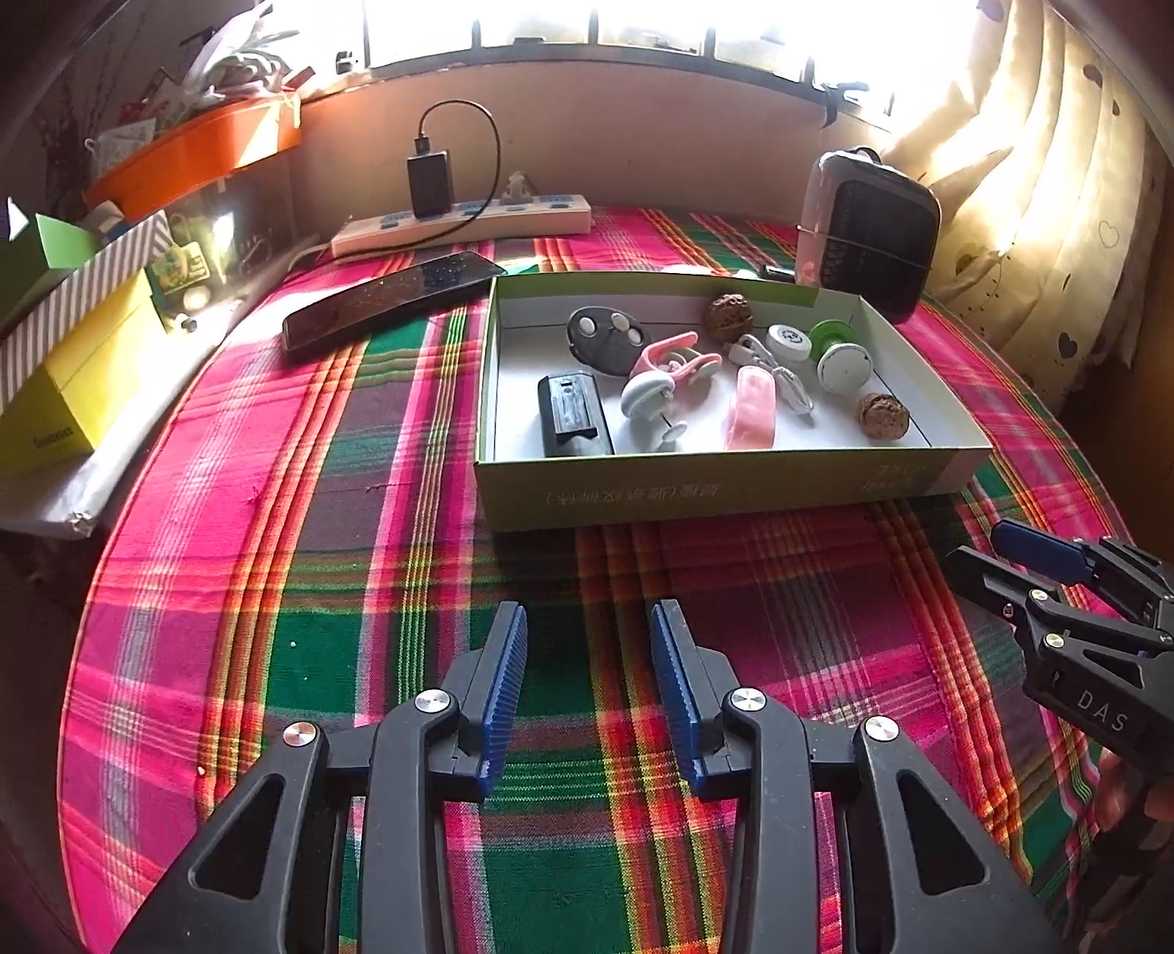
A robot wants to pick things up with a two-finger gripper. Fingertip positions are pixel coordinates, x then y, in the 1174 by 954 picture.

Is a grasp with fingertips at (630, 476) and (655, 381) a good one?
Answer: No

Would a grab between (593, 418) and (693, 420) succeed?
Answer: Yes

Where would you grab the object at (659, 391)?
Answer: [[599, 416], [688, 420]]

